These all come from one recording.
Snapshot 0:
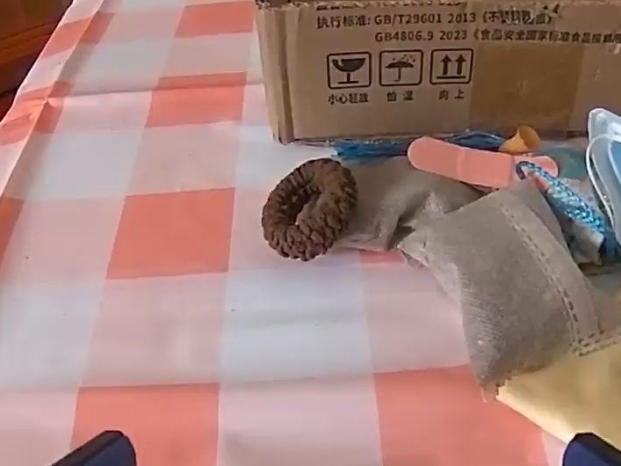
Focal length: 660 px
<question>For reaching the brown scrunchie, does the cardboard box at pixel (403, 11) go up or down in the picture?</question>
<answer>down</answer>
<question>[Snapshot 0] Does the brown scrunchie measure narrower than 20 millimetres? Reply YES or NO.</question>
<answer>NO</answer>
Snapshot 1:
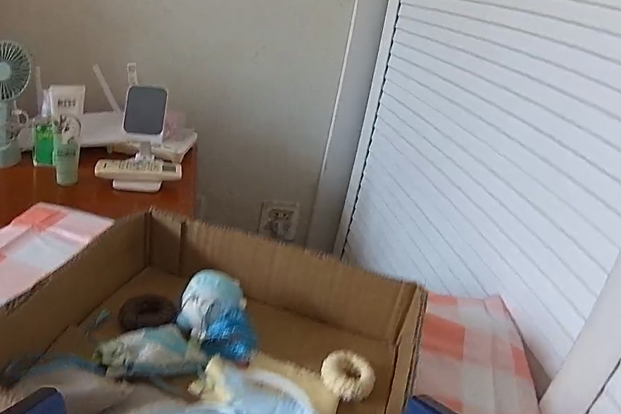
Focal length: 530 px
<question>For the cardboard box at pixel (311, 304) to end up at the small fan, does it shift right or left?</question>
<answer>left</answer>
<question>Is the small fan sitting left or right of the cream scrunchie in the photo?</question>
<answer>left</answer>
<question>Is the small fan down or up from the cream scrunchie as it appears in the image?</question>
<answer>up</answer>
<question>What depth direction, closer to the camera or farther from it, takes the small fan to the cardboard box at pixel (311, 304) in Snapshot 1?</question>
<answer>closer</answer>
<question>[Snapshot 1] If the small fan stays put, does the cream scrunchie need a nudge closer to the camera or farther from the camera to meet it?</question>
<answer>farther</answer>
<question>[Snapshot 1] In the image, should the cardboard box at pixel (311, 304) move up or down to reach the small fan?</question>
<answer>up</answer>
